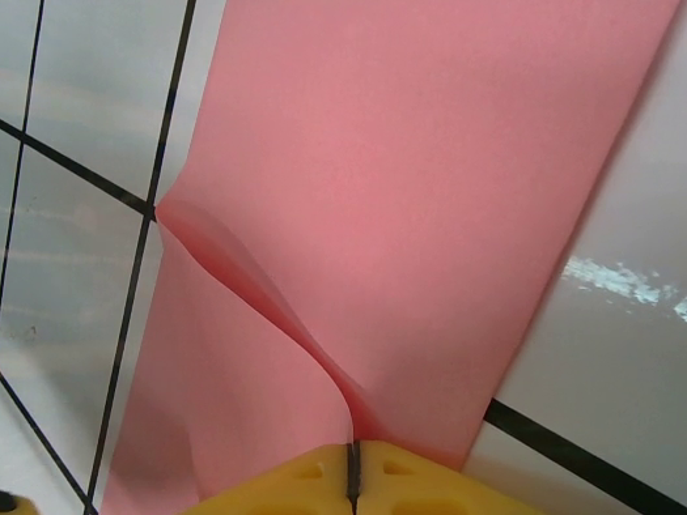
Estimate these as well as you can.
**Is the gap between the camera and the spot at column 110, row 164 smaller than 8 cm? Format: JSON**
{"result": false}

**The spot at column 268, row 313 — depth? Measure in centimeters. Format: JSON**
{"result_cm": 11.3}

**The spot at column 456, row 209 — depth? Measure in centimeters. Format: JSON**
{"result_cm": 8.5}

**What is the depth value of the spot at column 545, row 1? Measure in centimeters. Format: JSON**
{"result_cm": 7.7}

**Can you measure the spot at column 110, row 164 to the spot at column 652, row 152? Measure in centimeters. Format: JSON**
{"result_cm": 14.5}

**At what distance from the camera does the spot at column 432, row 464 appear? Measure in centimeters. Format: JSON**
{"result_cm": 7.7}

